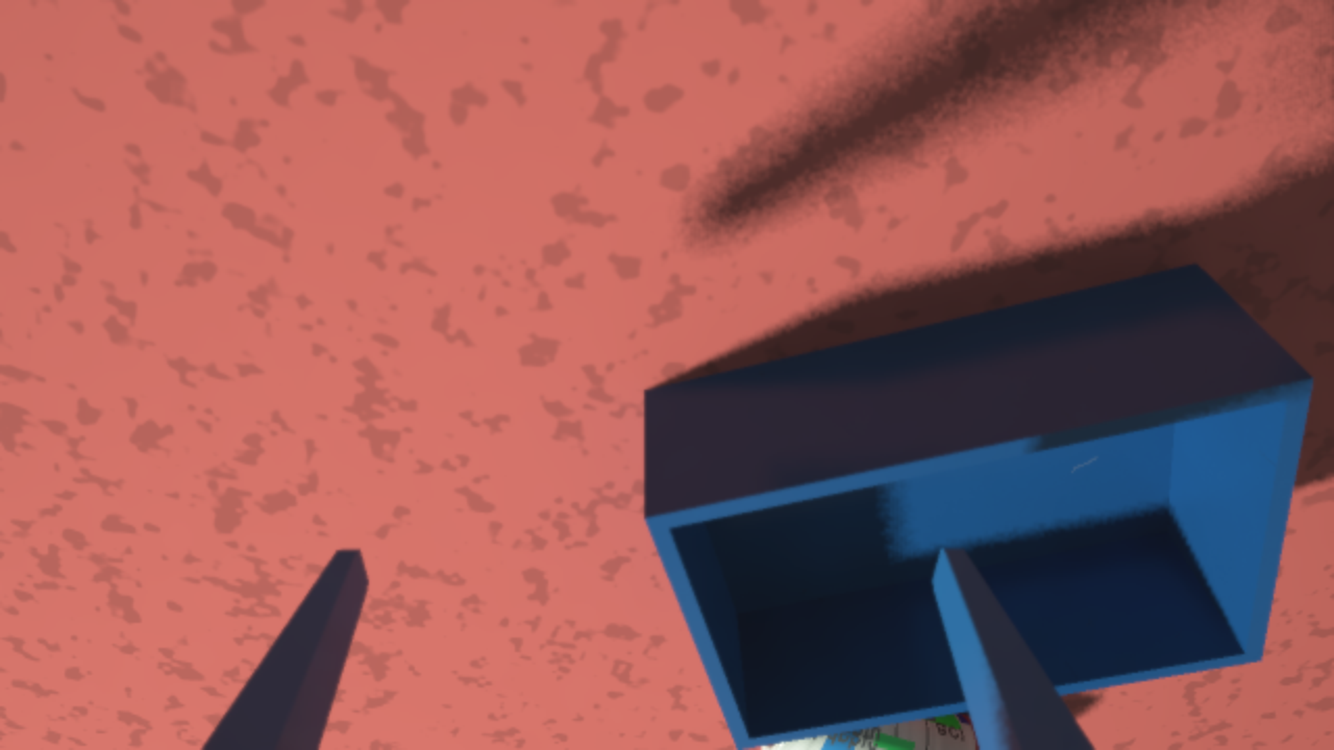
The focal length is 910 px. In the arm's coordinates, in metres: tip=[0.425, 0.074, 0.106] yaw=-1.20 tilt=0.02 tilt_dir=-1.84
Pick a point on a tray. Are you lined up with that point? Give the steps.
Tray: pixel (1039, 528)
Going straight down, the gripper lands at: (650, 370)
Gap right in the picture ~ 0.084 m
Gap up in the picture ~ -0.041 m
Picture right, in the arm's axes = (cos(yaw), sin(yaw)) = (cos(-1.20), sin(-1.20)) = (0.362, -0.932)
Picture up, in the arm's axes = (-sin(yaw), cos(yaw)) = (0.932, 0.362)
Move = gap right * picture right + gap up * picture up = 0.084 * (0.362, -0.932) + (-0.041) * (0.932, 0.362) = (-0.008, -0.093) m
Target = tip + move = (0.425, 0.074) + (-0.008, -0.093) = (0.417, -0.019) m
Length of the move = sqrt((-0.008)**2 + (-0.093)**2) = 0.093 m
Lined up (within 0.02 m)? 0.093 >= 0.02, so no
